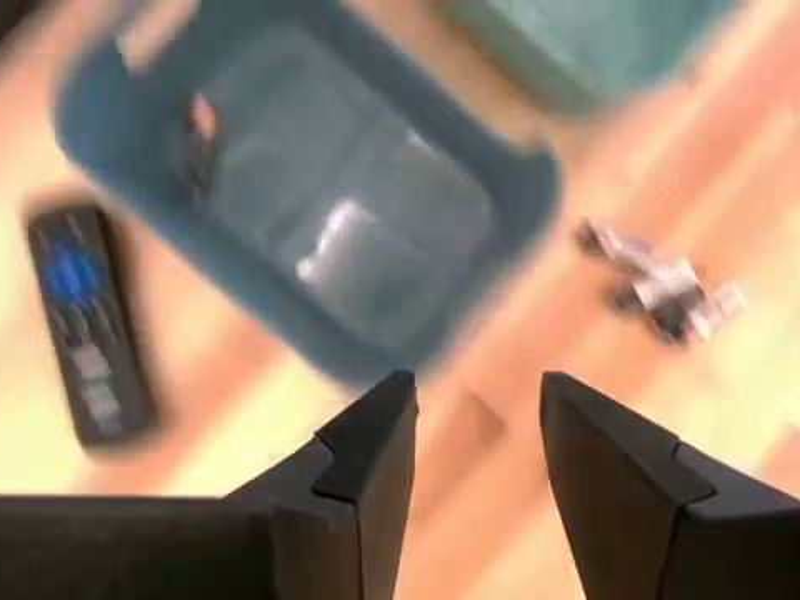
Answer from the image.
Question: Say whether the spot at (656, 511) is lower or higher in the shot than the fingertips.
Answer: lower

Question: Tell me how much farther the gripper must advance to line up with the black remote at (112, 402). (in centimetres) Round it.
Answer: roughly 15 centimetres

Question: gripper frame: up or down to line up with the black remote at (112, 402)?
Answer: down

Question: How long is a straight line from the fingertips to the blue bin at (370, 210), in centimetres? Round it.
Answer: roughly 22 centimetres

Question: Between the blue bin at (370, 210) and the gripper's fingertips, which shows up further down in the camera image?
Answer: the gripper's fingertips

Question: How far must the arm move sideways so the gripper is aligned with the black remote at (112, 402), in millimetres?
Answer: 180 millimetres to the left

